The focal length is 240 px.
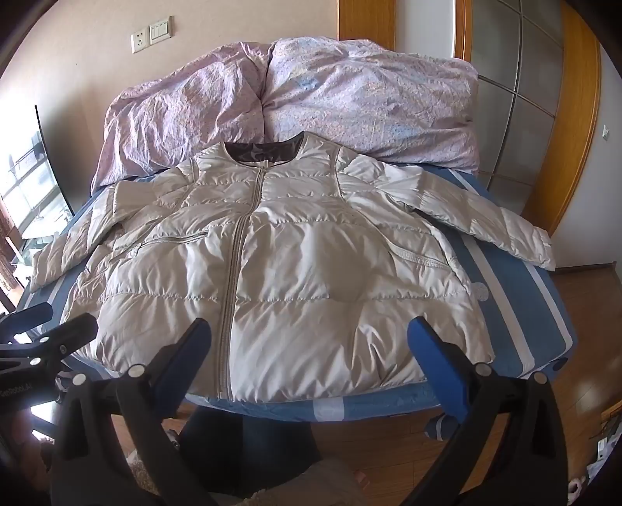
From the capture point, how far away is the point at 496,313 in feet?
0.796

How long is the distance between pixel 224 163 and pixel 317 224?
0.330m

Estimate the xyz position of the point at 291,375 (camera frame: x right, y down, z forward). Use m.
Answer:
(-0.015, 0.096, 0.172)

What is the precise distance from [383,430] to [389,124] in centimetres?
94.6

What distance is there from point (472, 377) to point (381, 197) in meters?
0.336

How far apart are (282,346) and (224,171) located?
418 millimetres

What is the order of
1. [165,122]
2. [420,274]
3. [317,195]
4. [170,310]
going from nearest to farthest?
[170,310] < [420,274] < [317,195] < [165,122]

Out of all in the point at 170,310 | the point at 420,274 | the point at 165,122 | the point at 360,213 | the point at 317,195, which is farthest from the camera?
the point at 165,122

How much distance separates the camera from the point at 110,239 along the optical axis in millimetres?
325

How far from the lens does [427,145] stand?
1.650 ft

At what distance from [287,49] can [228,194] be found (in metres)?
0.403

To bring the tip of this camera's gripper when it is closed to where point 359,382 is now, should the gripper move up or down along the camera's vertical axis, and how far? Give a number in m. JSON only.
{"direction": "down", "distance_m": 0.065}

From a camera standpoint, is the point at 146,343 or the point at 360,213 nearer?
the point at 146,343

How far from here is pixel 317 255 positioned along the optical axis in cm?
25.0

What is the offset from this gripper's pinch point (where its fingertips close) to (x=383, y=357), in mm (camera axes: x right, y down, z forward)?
(59, 47, 47)

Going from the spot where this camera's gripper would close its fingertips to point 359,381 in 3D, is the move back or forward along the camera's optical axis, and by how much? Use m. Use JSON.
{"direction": "forward", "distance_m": 0.038}

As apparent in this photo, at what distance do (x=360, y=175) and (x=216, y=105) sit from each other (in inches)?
15.68

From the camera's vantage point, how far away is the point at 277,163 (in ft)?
1.638

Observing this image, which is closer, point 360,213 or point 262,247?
point 262,247

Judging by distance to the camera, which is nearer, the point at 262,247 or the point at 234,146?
the point at 262,247

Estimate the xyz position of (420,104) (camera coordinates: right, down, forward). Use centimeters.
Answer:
(26.3, -35.9, 44.6)

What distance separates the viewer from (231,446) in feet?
1.011

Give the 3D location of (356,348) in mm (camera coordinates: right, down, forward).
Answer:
(38, 77, 182)

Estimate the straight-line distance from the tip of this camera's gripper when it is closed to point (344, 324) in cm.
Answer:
8.3

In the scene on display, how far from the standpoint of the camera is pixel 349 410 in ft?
0.607

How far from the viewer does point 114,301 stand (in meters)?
0.206

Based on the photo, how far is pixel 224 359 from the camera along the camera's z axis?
0.611ft
